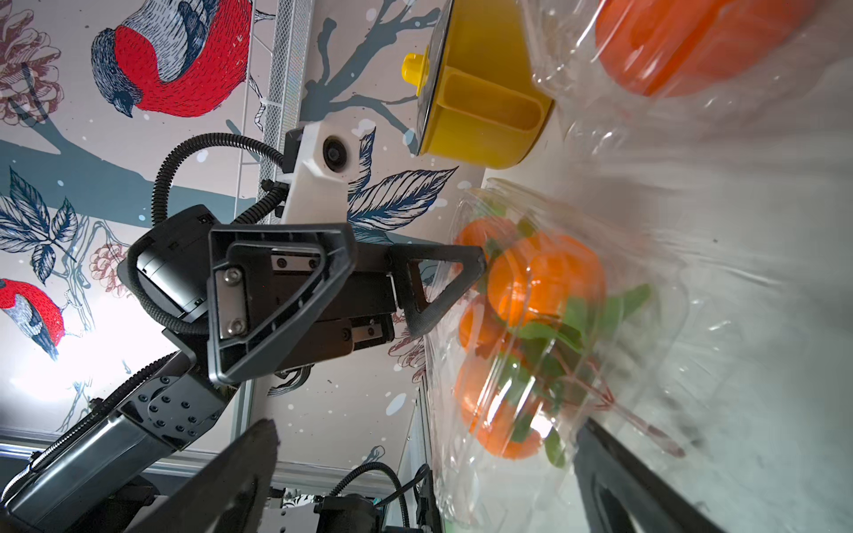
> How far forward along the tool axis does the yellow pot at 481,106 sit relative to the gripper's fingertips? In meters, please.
~0.228 m.
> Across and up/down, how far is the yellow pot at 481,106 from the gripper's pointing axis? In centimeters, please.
4.8 cm right, 8.5 cm up.
